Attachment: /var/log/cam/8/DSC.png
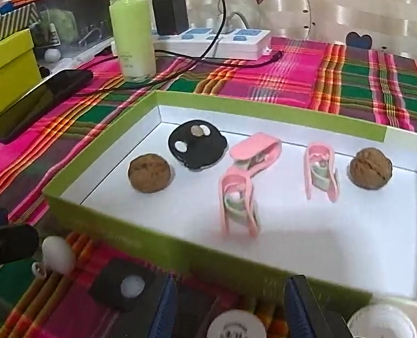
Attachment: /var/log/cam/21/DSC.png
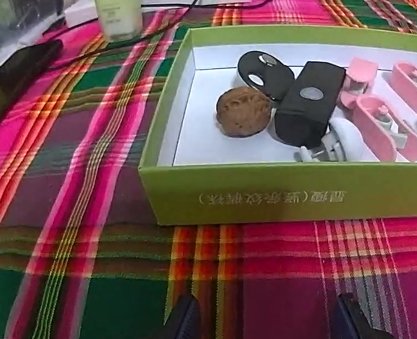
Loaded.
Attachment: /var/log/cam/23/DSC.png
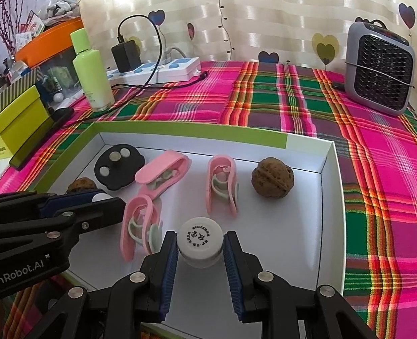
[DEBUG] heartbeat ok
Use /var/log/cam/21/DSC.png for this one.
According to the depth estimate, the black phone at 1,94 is 0.278 metres from the camera.
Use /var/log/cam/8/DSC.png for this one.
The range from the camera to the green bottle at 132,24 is 0.373 metres.
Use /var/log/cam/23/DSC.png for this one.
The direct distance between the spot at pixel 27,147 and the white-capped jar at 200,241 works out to 0.369 metres.
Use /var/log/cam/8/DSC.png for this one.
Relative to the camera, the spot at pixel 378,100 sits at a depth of 0.331 metres.
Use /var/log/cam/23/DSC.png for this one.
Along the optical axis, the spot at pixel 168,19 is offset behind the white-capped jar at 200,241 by 0.305 metres.
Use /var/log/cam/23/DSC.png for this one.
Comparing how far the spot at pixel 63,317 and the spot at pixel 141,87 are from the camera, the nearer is the spot at pixel 63,317.
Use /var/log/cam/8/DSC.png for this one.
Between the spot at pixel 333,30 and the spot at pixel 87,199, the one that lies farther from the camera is the spot at pixel 333,30.
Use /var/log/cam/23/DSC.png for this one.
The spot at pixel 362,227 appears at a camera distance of 0.119 metres.
